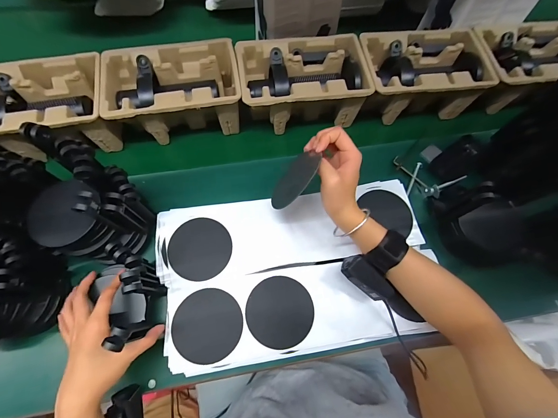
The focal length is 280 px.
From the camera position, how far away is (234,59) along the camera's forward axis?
0.49m

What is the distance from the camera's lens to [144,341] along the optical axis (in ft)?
1.18

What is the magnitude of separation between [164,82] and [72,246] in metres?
0.31

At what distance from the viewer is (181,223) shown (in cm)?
43.4

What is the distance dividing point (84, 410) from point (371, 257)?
37.1 cm

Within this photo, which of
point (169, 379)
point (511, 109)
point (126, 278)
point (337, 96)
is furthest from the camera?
point (511, 109)

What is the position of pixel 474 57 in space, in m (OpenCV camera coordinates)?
(0.358, -0.277, 0.510)

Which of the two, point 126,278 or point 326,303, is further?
point 326,303

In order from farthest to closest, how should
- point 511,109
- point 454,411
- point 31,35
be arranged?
point 31,35 → point 454,411 → point 511,109

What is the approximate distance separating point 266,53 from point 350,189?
319 millimetres

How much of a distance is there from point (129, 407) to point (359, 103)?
0.58 metres

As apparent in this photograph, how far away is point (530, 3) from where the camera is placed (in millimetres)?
507

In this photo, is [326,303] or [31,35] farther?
[31,35]

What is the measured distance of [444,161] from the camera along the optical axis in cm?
52.2

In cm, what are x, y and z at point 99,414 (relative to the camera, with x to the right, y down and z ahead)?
(-20.7, 23.8, 32.2)

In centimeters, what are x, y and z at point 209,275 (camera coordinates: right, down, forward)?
(-10.3, 9.9, 41.3)

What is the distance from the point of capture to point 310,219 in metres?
0.43

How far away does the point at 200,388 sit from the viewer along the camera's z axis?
1.805 feet

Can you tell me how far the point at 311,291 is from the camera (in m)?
0.43

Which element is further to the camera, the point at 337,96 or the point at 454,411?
the point at 454,411

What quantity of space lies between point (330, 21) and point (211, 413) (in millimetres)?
795

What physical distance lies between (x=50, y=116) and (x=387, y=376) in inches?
29.39

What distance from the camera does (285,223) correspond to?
429 millimetres
